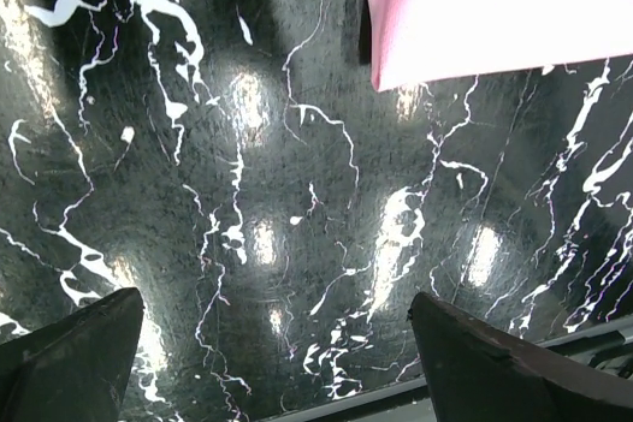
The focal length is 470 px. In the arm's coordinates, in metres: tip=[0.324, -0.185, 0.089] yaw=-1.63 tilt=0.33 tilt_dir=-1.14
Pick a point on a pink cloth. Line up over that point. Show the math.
Pink cloth: at (466, 10)
Spot straight below the gripper: (229, 170)
Gap right in the image ≈ 0.082 m
Gap up in the image ≈ 0.067 m
Image right, in the arm's axes = (cos(yaw), sin(yaw)) = (cos(-1.63), sin(-1.63)) = (-0.059, -0.998)
Image up, in the arm's axes = (-sin(yaw), cos(yaw)) = (0.998, -0.059)
Move = gap right × image right + gap up × image up = 0.082 × (-0.059, -0.998) + 0.067 × (0.998, -0.059) = (0.062, -0.086) m
Goal = tip + move = (0.324, -0.185) + (0.062, -0.086) = (0.386, -0.271) m
Distance to move = √(0.062² + (-0.086)²) = 0.106 m
Lined up before the move (within 0.02 m)? 0.106 ≥ 0.02, so no
